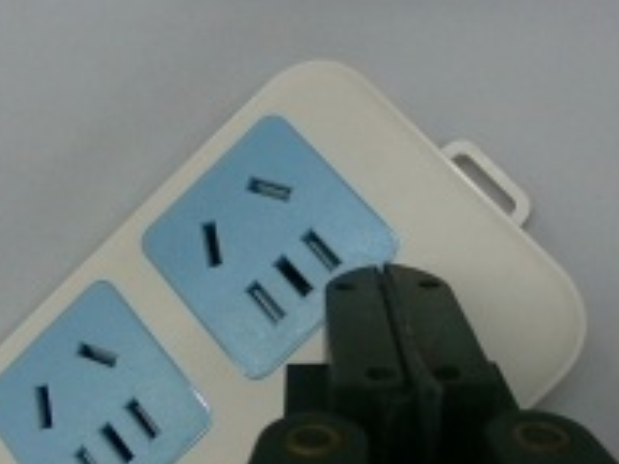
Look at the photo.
Between the power strip @ (124, 372) and the point at (336, 275), the distance is 4.1 centimeters.
The distance between the lens and the power strip @ (124, 372) is 12.1 centimeters.
The point at (230, 417) appears at a camera distance of 11.5 centimeters.
The distance between the lens and the point at (617, 333) is 12.9 centimeters.
Between the point at (407, 91) and the point at (523, 291), the nearer to the camera turns out to be the point at (523, 291).
The point at (401, 191) and the point at (523, 291) are 2.5 centimeters apart.
